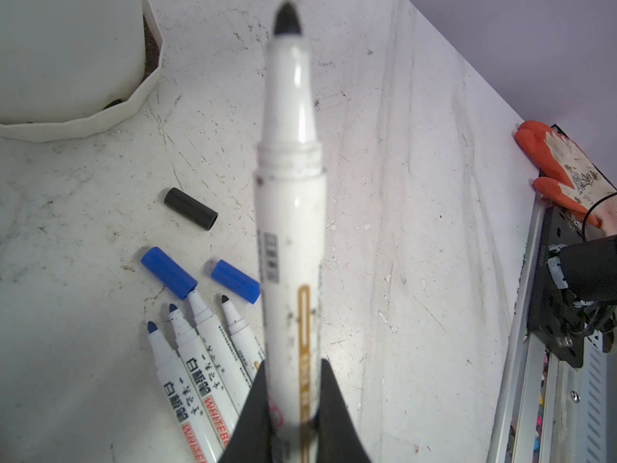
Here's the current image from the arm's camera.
depth reading for the marble table at (413, 201) (meters) = 0.280
closest between the white-barrelled pen at (290, 224) and the loose blue cap at (235, 281) = white-barrelled pen
point-to-point distance the loose black cap at (191, 209)–the white plant pot at (52, 80) (meters) = 0.093
distance from camera to point (98, 393) (meters) = 0.133
the white-barrelled pen at (290, 224) ↔ the loose blue cap at (235, 281) distance (meters) = 0.139
d(point (98, 393), the marble table at (413, 201)) (meters) = 0.288
range to the loose black cap at (191, 209) (meters) = 0.172
depth reading for the white plant pot at (52, 80) (meters) = 0.130
